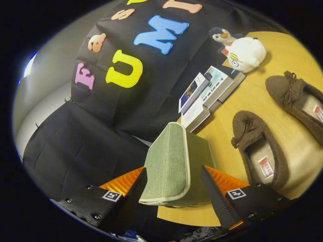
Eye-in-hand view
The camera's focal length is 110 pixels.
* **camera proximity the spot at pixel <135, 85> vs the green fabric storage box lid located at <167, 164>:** the green fabric storage box lid located at <167, 164>
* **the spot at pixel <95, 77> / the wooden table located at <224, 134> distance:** 115 centimeters
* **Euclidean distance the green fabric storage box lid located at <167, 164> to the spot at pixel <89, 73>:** 117 centimeters
